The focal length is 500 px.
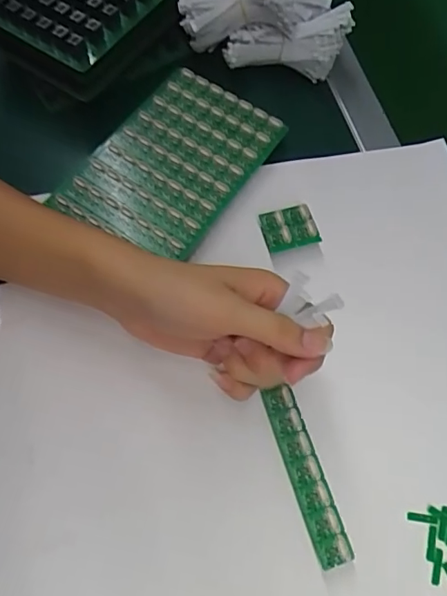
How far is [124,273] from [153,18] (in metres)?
0.26

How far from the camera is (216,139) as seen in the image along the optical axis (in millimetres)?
424

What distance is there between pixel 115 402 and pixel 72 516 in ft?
0.26

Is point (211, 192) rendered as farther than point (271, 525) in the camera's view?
Yes

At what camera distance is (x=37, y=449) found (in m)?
0.37

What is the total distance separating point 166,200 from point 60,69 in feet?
0.47

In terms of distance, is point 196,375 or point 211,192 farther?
point 211,192

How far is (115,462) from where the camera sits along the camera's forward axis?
36.6 centimetres

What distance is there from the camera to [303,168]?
44.2cm

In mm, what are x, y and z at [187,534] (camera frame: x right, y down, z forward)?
(-24, 160, 351)

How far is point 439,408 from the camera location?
383 millimetres

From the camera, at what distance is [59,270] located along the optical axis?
322 millimetres

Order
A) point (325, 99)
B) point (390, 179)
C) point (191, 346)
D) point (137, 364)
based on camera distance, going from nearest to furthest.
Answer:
point (191, 346)
point (137, 364)
point (390, 179)
point (325, 99)

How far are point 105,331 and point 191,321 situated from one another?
0.12 metres

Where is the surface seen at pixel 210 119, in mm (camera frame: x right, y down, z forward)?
(-12, -159, 433)

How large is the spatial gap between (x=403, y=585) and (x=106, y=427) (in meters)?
0.22

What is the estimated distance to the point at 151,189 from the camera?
40.5 centimetres

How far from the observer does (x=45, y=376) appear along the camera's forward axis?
37.7 centimetres

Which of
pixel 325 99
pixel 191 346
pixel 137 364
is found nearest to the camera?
pixel 191 346

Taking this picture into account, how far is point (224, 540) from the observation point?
1.139 feet

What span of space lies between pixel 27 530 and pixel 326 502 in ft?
0.66

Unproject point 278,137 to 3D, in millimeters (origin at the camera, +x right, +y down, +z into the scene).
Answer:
(48, -141, 427)

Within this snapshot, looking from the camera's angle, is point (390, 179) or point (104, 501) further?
point (390, 179)
